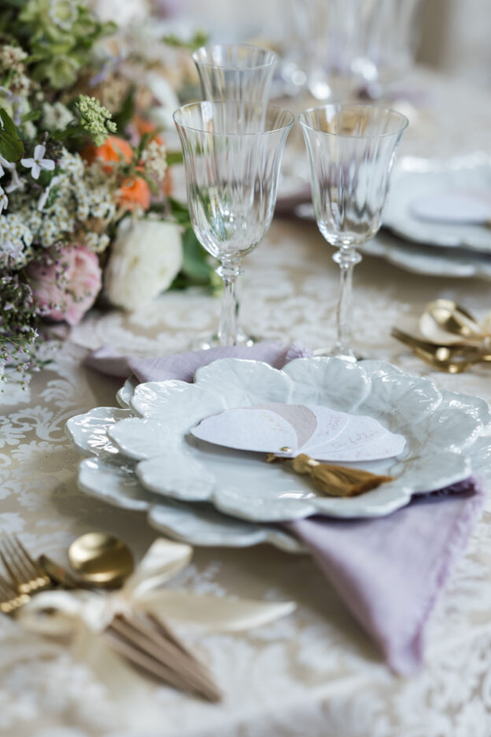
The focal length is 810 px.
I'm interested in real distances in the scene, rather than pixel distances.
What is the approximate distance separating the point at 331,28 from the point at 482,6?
7.47 ft

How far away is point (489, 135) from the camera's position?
1.68 meters

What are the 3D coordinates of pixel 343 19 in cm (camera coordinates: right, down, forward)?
(18, -65, 150)

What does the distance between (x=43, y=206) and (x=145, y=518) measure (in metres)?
0.40

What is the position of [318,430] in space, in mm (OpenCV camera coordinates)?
(62, 52, 684)

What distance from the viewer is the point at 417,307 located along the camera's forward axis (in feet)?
3.56

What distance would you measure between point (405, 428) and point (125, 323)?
1.47 feet

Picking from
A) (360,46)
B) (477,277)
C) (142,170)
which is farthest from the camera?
(360,46)

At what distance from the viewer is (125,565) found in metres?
0.58

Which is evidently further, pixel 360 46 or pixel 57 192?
pixel 360 46

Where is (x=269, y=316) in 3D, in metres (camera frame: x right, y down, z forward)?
(0.03, -0.07, 1.05)

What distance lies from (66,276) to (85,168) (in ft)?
0.42

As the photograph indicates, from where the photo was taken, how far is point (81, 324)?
101 cm

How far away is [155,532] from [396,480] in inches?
7.6

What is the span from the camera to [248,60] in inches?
39.6

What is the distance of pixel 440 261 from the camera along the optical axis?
3.64 ft

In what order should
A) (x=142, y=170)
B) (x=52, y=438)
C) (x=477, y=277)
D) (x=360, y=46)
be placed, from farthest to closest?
(x=360, y=46) → (x=477, y=277) → (x=142, y=170) → (x=52, y=438)

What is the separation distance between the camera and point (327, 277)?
117 cm

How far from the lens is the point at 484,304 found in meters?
1.09

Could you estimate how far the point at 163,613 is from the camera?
533 millimetres

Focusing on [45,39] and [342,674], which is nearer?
[342,674]

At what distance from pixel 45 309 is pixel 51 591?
44 cm
